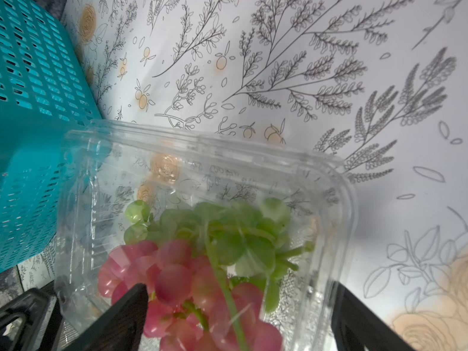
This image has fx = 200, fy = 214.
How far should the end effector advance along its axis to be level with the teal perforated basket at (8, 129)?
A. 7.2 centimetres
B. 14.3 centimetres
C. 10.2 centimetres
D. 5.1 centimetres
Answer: A.
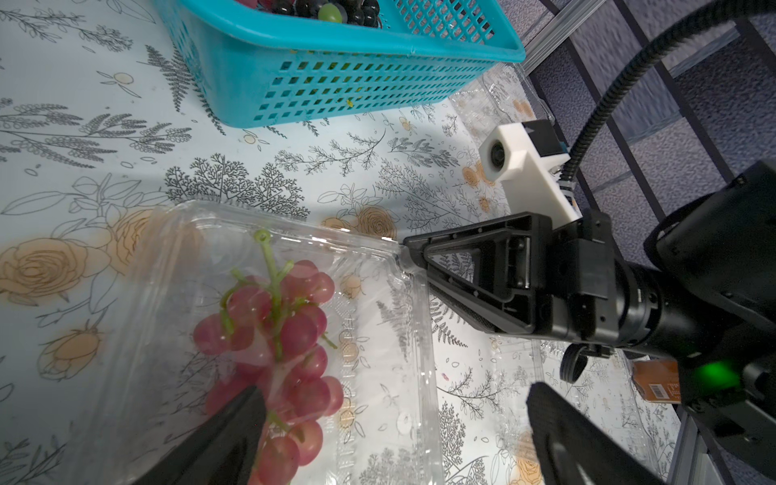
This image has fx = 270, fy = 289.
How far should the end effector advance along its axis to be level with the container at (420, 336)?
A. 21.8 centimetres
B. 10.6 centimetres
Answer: B.
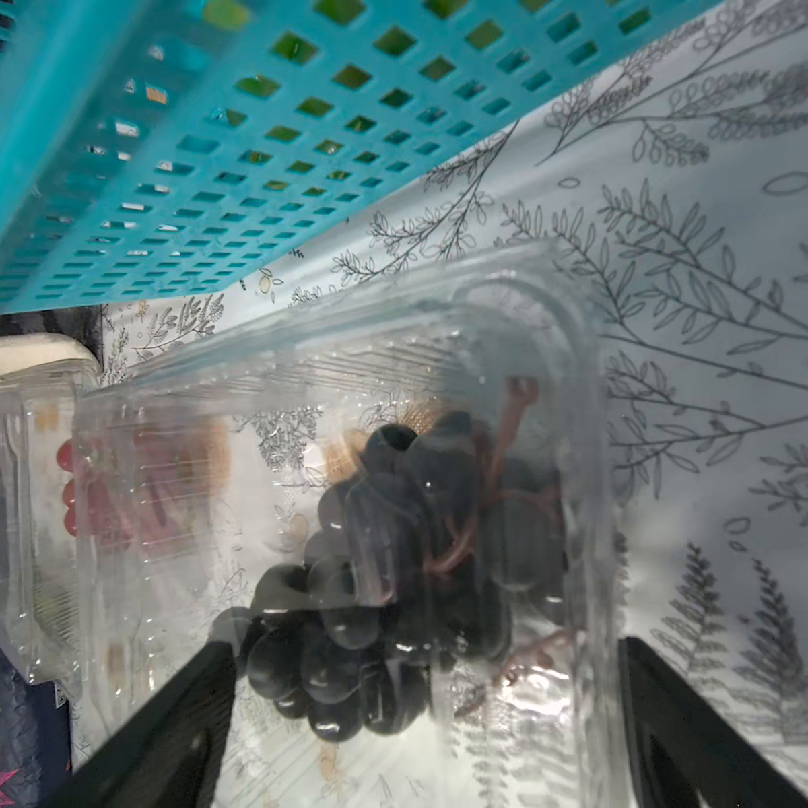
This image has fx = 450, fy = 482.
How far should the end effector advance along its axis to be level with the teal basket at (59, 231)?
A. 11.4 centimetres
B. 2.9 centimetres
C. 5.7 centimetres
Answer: C.
